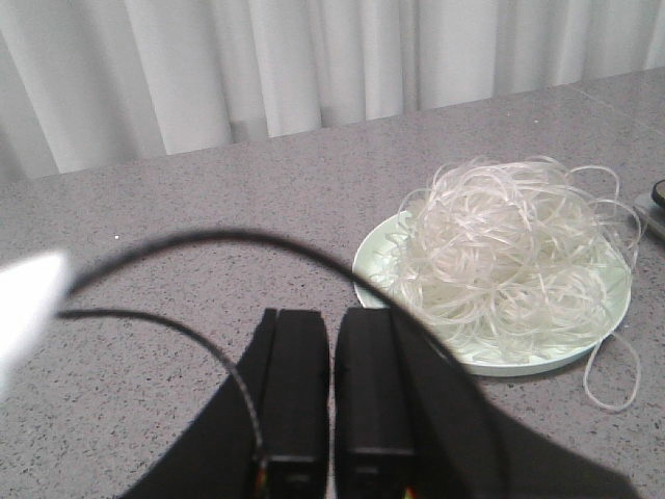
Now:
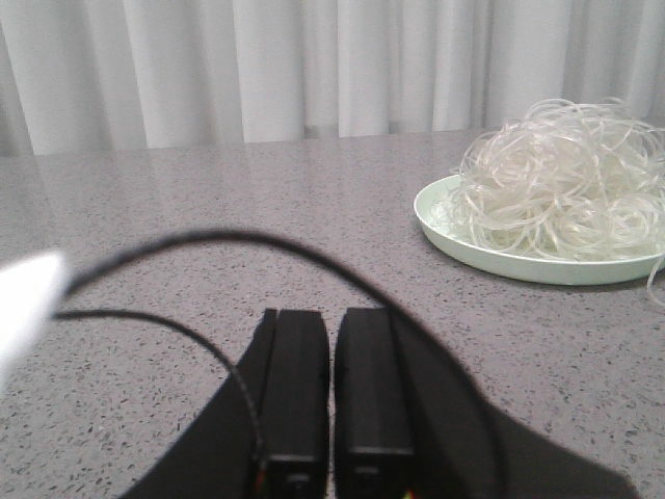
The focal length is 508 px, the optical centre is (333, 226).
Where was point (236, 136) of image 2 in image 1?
[156, 143]
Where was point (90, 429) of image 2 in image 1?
out of view
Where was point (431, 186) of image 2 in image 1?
[370, 238]
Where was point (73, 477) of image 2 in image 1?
out of view
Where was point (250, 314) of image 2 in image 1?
hidden
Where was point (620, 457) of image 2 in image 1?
out of view
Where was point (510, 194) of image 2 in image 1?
[449, 285]
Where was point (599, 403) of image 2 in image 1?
out of view
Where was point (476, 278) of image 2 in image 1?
hidden
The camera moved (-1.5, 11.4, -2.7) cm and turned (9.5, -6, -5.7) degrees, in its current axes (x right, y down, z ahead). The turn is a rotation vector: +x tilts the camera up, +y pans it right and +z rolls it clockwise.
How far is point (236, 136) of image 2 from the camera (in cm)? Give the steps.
Same point in image 1: (156, 143)
Lens distortion: small
Corrected for the turn = (156, 143) rotated by (-9.5, 6, 5.7) degrees = (221, 215)
Disparity in y = 215 - 136 = 79 px
Pixels from centre = 215 - 226 = -11 px
Depth = (focal length * move down - pixels from centre * move ahead) / disparity = (508 * 11.4 - (-11) * (-2.7)) / 79 = (5791.2 - 29.7) / 79 = 5761.5 / 79 = 72.9 cm
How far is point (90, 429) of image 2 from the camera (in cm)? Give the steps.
Same point in image 1: out of view, so can't triangulate
Depth by eye: about 21.9 cm
